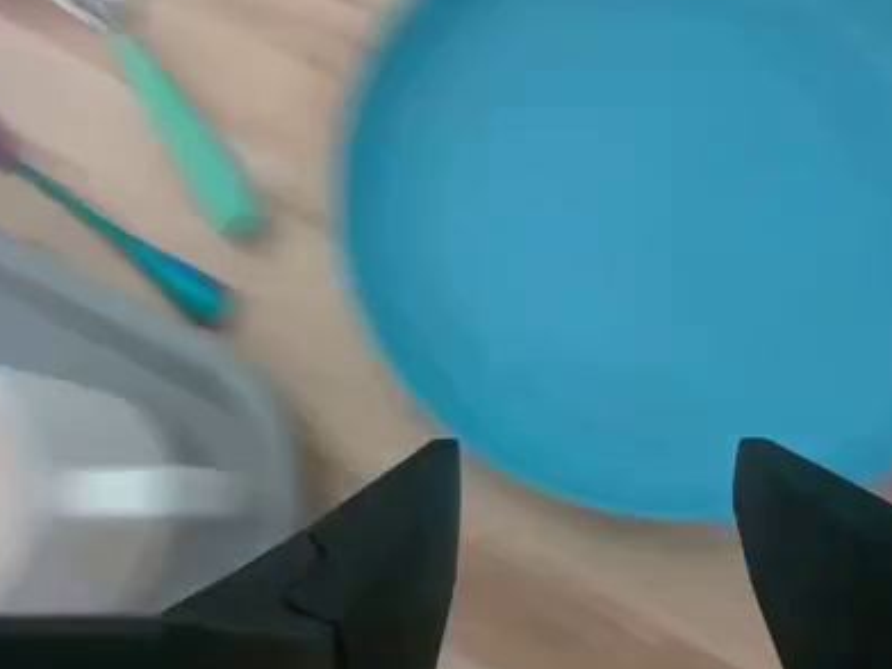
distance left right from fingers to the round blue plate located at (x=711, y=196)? 6.5 centimeters right.
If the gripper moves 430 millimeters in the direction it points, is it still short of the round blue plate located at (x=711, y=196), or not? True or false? False.
